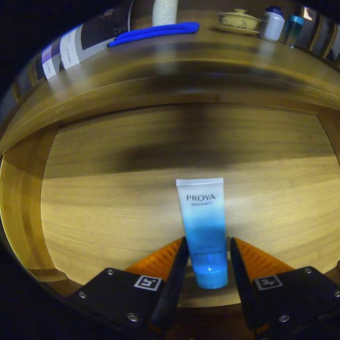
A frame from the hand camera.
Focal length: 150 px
What is the distance between the camera and pixel (208, 283)? Roughly is fine. Don't use digits. -> ninety-five millimetres
I'm trying to figure out if the blue-and-white cosmetic tube at (204, 222) or pixel (163, 222) is closer to the camera. Which? -> the blue-and-white cosmetic tube at (204, 222)
Camera-to-pixel (178, 159) range? Roughly is fine. Don't use digits. -> one hundred sixty-five millimetres
How far are pixel (95, 145) and the blue-and-white cosmetic tube at (204, 222) from each other? Roughly is fine. Don't use digits. -> one hundred seventy-two millimetres
What is the direct line distance between pixel (163, 222) and pixel (208, 283)? Roughly is fine. Don't use digits. -> eighty-two millimetres
What depth would a depth sensor at the camera report for pixel (209, 249)? Roughly is fine. Don't use digits. -> one hundred six millimetres
